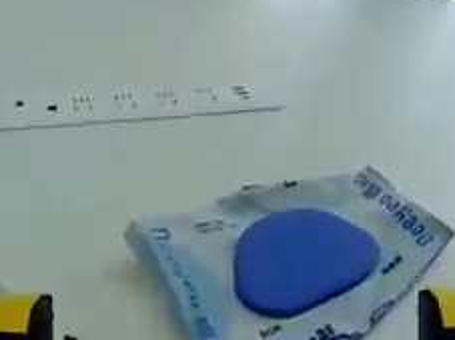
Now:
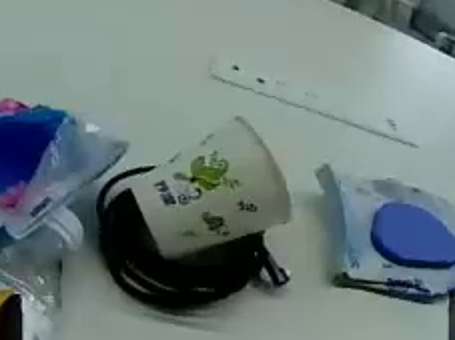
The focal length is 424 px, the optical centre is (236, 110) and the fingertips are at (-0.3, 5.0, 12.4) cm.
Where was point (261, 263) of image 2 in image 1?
out of view
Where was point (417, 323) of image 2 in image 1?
out of view
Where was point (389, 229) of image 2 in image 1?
[259, 269]
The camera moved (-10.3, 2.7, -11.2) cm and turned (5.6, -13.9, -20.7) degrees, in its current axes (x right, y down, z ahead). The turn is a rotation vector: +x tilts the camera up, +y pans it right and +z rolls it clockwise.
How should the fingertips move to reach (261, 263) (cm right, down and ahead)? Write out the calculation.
In image 1: out of view, so can't triangulate
Estimated depth ≈ 26.3 cm
Right of the camera ≈ 1.6 cm
Down from the camera ≈ 10.0 cm
From the fingertips = (right, down, depth) − fingertips = (1.6, 10.0, 26.3) − (-0.3, 5.0, 12.4) = (1.9, 5.0, 13.9) cm
Between the fingers? no
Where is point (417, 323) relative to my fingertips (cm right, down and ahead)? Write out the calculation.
In image 1: out of view, so can't triangulate
Estimated depth ≈ 27.8 cm
Right of the camera ≈ 14.1 cm
Down from the camera ≈ 16.6 cm
From the fingertips = (right, down, depth) − fingertips = (14.1, 16.6, 27.8) − (-0.3, 5.0, 12.4) = (14.4, 11.6, 15.4) cm
Between the fingers? no
